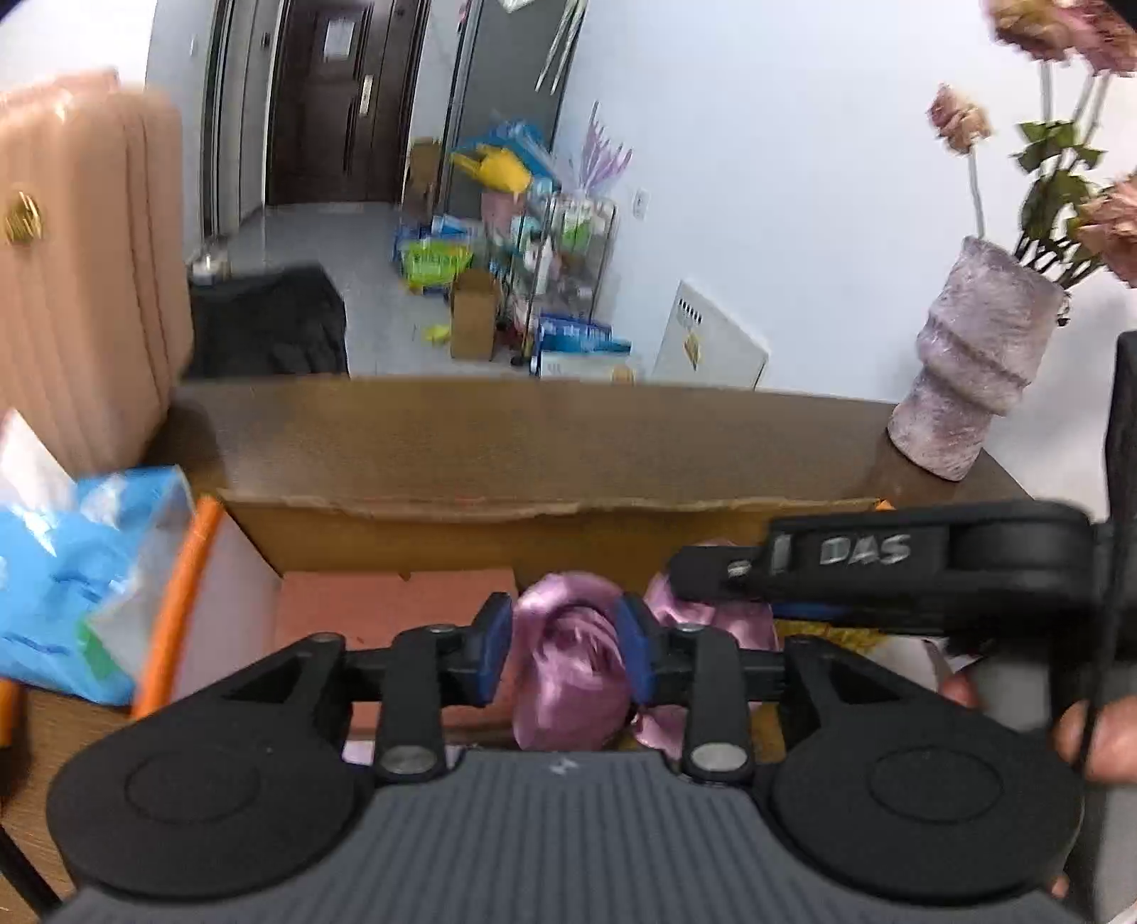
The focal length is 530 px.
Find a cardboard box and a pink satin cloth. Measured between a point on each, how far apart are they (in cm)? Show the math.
Cardboard box: pixel (475, 296), depth ≈ 185.1 cm
Pink satin cloth: pixel (574, 701), depth ≈ 16.4 cm
Difference in the image plane ≈ 79.6 cm
Depth difference = 185.1 - 16.4 = 168.7 cm
Distance = √(difference in the image plane² + depth difference²) = √(79.6² + 168.7²) = 186.5 cm
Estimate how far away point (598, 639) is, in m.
0.172
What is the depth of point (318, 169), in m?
3.484
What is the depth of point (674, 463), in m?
0.379
